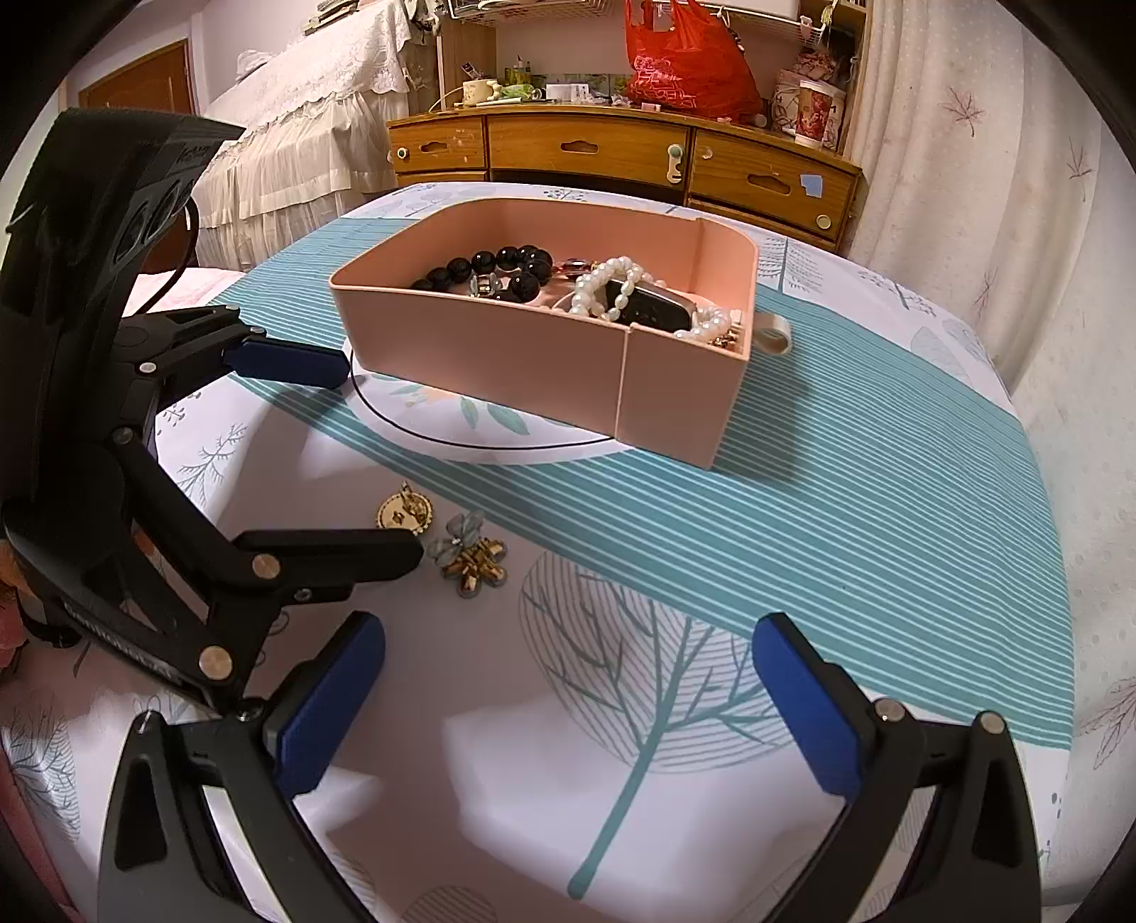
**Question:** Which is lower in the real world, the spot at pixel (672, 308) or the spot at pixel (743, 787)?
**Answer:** It's the spot at pixel (743, 787).

